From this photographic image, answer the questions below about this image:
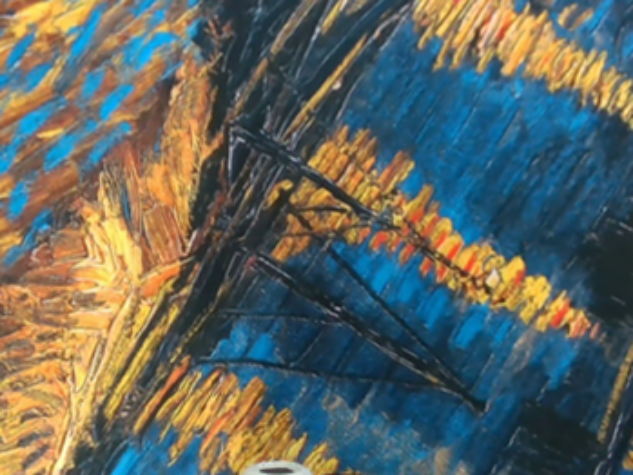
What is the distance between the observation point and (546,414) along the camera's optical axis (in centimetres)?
38.5

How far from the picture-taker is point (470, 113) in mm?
389

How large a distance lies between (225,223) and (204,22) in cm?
11.2

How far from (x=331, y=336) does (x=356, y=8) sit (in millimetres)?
180

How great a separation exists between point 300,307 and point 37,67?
20.1 cm

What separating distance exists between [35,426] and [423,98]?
28.5 centimetres

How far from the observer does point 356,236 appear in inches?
15.43

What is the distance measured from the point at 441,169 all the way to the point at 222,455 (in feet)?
0.657

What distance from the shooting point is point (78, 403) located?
0.397 m

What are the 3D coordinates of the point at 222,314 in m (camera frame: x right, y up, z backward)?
(-0.051, -0.041, -0.396)

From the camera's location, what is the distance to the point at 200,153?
1.305 ft

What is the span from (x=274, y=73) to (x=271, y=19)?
0.097 feet

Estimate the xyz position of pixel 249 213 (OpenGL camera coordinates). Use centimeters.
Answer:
(-3.5, 1.6, -39.5)

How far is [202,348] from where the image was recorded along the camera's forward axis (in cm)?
39.6

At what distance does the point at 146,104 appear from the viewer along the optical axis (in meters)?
0.400

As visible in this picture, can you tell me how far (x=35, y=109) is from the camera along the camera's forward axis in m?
0.401

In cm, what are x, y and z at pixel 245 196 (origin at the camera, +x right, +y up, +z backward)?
(-3.8, 2.5, -39.5)

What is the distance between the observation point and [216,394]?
0.395 metres
